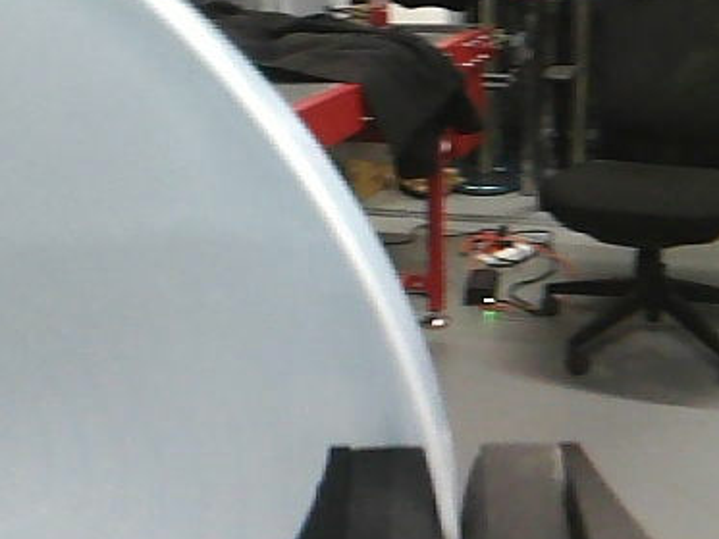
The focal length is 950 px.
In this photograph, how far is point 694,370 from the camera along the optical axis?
90.72 inches

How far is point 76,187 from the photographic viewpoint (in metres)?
0.143

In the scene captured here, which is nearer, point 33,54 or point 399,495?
point 399,495

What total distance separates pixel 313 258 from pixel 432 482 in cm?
3.4

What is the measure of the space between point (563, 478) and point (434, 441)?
1.5cm

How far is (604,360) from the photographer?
2364mm

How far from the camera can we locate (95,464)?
15.8 centimetres

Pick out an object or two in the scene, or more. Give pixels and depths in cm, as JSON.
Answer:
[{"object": "white plate", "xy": [83, 362], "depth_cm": 15.5}]

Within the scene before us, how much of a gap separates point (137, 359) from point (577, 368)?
2.215 meters

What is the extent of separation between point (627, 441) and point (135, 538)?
6.535ft

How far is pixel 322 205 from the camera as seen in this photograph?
0.120m

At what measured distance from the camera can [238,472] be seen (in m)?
0.146

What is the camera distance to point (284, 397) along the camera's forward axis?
137 millimetres

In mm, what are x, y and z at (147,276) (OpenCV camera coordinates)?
(-31, 1, 143)

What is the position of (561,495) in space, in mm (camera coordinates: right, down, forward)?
(22, 25, 104)

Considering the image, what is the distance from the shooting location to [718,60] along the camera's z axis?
217.6 cm

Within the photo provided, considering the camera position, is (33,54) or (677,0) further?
(677,0)

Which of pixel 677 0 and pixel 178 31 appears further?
pixel 677 0
